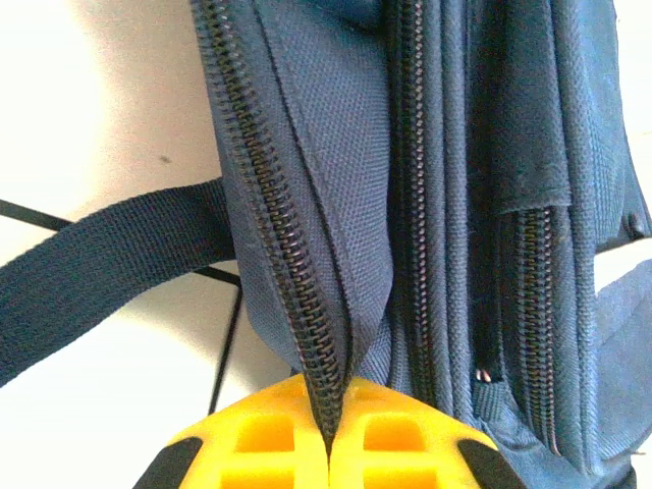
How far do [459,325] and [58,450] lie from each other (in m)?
0.112

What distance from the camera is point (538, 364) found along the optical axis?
0.096m

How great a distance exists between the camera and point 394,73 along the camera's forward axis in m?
0.081

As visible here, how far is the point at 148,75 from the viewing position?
132 mm

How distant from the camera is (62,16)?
115 millimetres

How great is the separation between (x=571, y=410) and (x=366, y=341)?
0.205 feet

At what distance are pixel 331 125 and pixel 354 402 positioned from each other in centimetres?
5.1

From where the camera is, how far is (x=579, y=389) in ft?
0.325

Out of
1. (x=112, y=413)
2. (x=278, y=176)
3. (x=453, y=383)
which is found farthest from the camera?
(x=112, y=413)

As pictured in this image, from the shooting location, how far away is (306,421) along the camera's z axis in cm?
7.0

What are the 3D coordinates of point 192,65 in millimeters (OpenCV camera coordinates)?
(-47, -65, 143)

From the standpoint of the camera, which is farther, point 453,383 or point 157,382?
point 157,382

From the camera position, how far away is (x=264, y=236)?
2.62 inches

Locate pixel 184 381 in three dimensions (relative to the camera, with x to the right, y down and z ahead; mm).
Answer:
(-47, 46, 136)

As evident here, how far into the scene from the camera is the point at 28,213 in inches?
4.23

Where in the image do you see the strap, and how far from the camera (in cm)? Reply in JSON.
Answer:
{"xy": [113, 270], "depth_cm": 11.0}

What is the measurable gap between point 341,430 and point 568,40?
0.087m

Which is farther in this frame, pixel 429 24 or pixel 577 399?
pixel 577 399
